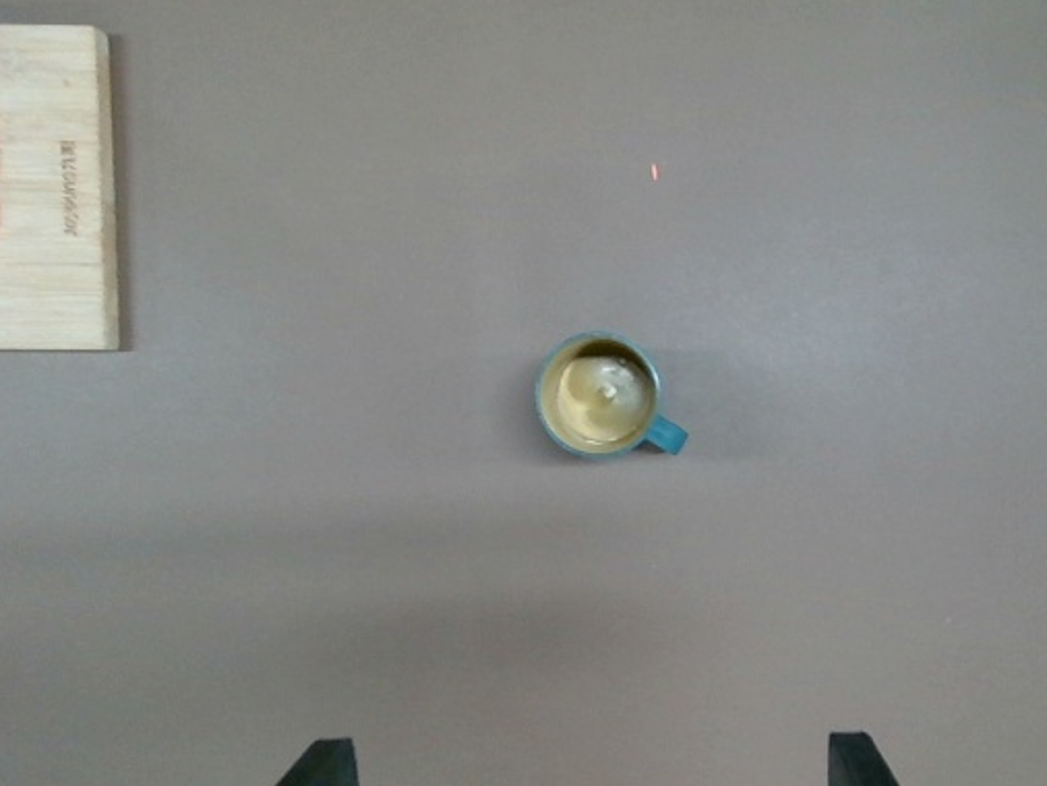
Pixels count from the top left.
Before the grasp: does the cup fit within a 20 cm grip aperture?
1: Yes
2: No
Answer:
1
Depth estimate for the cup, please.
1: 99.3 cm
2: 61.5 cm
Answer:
2
